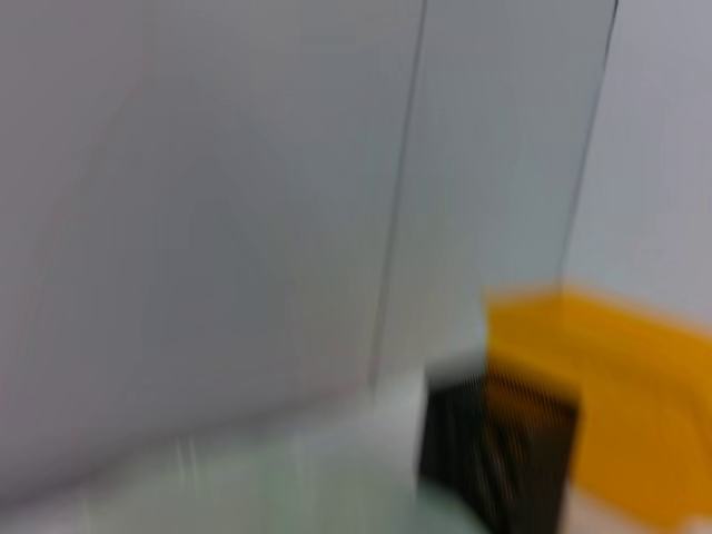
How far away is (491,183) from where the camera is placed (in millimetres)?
755

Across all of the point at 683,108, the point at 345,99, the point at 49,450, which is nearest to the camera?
the point at 49,450

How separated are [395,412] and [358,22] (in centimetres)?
37.7

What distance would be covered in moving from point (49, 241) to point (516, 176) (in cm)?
54.5

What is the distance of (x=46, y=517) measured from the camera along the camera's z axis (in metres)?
0.437

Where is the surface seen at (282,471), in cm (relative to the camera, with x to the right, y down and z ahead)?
(-5.6, 17.1, 57.8)

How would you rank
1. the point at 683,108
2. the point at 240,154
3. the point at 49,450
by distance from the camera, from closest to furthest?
the point at 49,450, the point at 240,154, the point at 683,108

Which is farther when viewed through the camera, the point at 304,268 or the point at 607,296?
the point at 607,296

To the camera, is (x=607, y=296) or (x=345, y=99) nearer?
(x=345, y=99)

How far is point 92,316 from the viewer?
43.6 cm

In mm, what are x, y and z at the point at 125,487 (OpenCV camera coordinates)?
(-156, 152, 477)

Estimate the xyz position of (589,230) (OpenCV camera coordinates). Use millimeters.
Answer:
(331, -54, 938)

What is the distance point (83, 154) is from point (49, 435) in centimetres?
17.9

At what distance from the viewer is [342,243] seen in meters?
0.591

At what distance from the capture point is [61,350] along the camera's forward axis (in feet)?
1.396

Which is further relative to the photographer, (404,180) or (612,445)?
(404,180)

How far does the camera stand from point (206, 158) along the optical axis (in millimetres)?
471

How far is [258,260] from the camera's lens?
52.5 cm

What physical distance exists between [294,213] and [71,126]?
18.8cm

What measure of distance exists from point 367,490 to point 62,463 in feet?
0.793

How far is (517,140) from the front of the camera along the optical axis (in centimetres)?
77.8

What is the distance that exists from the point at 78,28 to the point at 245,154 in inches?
5.55

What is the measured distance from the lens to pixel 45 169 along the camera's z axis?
0.395m
